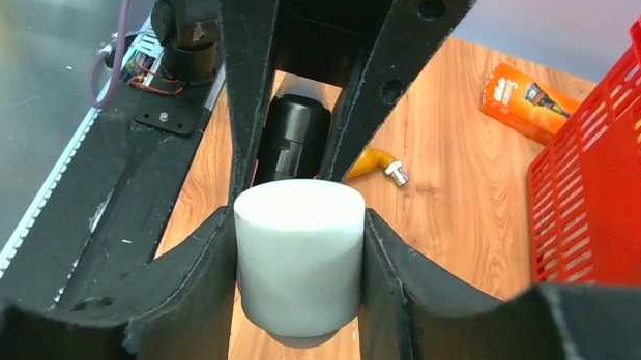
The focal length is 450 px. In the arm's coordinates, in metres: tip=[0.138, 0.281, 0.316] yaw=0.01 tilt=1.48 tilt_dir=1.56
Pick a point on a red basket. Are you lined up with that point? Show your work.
Red basket: at (624, 226)
Spot straight below the gripper: (278, 222)
Error right in the picture ≈ 0.335 m
Error up in the picture ≈ 0.107 m
Picture right, in the arm's axes = (cos(yaw), sin(yaw)) = (cos(0.01), sin(0.01)) = (1.000, 0.010)
Picture up, in the arm's axes = (-sin(yaw), cos(yaw)) = (-0.010, 1.000)
Move = error right * picture right + error up * picture up = 0.335 * (1.000, 0.010) + 0.107 * (-0.010, 1.000) = (0.334, 0.110) m
New position = tip + move = (0.138, 0.281) + (0.334, 0.110) = (0.472, 0.391) m
Length of the move = sqrt(0.334^2 + 0.110^2) = 0.352 m
Lined up (within 0.02 m)? 0.352 >= 0.02, so no
